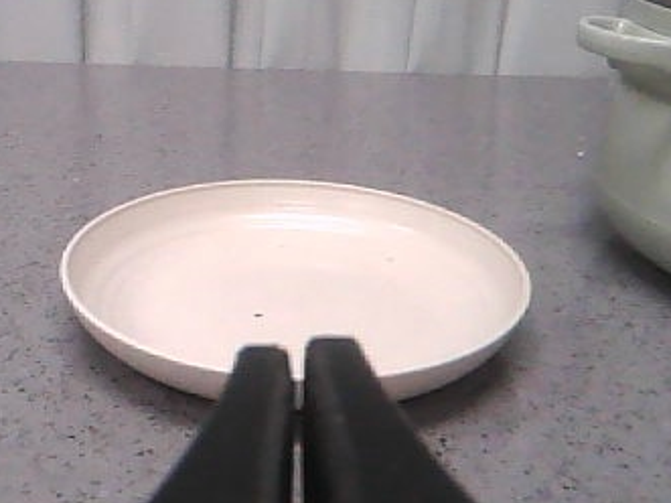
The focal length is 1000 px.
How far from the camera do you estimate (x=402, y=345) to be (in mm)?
405

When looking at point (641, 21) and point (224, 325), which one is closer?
point (224, 325)

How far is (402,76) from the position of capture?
34.40 inches

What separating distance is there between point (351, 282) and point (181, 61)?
0.474m

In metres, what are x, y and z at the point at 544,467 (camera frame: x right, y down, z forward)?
(0.070, 0.072, 0.349)

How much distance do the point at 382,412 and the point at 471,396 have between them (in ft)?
0.964

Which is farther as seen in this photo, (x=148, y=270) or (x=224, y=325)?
(x=148, y=270)

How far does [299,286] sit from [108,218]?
9.3cm

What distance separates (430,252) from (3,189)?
24.9 cm

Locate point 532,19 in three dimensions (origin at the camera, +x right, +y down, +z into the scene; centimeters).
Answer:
(17.5, -20.6, 88.3)

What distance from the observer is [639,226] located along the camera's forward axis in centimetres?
47.1

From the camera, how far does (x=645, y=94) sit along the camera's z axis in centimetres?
45.6

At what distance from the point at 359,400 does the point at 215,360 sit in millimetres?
289

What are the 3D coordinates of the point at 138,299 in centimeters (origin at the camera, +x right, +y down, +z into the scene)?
(-8.2, 2.0, 41.7)

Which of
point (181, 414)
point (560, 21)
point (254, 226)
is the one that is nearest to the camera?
point (181, 414)

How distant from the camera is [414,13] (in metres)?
0.874

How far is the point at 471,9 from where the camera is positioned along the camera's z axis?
88.1 cm

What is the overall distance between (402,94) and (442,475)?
737mm

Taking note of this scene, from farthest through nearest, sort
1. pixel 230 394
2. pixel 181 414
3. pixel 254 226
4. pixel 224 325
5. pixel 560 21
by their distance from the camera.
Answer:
pixel 560 21
pixel 254 226
pixel 224 325
pixel 181 414
pixel 230 394

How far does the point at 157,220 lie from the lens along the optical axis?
475 mm

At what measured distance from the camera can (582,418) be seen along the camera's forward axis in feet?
1.240

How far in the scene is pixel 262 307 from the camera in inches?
16.82

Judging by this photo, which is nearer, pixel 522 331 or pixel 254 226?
pixel 522 331
